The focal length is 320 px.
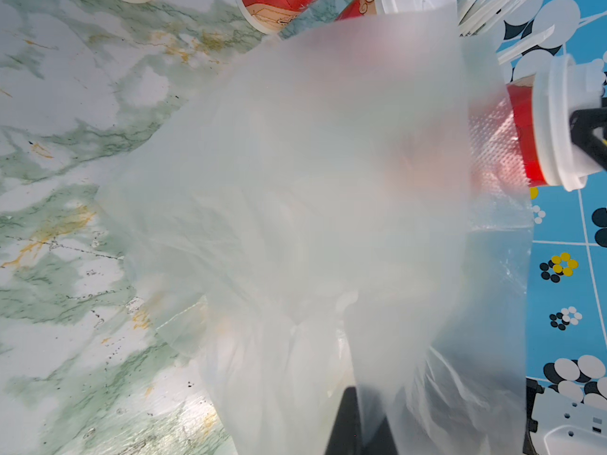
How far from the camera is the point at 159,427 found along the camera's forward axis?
10.89 inches

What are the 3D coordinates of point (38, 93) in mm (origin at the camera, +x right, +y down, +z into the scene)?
(-182, -88, 254)

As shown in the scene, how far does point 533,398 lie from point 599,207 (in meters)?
0.380

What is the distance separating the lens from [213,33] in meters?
0.330

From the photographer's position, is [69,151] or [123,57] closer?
[69,151]

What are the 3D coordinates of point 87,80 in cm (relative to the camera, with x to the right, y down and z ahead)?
(-16.1, -10.5, 27.0)

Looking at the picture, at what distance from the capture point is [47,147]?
25.4 cm

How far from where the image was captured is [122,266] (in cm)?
27.2

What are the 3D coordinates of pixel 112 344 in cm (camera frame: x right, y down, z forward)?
(-14.1, 8.3, 26.4)

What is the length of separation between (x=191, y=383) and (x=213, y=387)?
0.019 metres

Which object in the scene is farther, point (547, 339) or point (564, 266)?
point (547, 339)

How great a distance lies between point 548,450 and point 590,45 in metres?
0.606

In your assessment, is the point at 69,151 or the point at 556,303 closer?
the point at 69,151

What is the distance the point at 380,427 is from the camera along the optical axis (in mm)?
74

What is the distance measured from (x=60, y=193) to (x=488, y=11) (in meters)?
0.472

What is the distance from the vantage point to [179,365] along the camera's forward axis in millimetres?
289

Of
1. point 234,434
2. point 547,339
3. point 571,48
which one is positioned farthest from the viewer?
point 547,339

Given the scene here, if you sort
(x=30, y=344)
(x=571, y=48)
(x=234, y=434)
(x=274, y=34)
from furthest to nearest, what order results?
(x=571, y=48)
(x=274, y=34)
(x=234, y=434)
(x=30, y=344)

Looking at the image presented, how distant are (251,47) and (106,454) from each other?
36.2 cm

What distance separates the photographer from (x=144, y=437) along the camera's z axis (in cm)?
27.1

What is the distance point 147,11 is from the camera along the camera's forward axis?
0.979 feet

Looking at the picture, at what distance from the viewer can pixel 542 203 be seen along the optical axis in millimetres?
587

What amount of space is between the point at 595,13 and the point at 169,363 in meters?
0.780
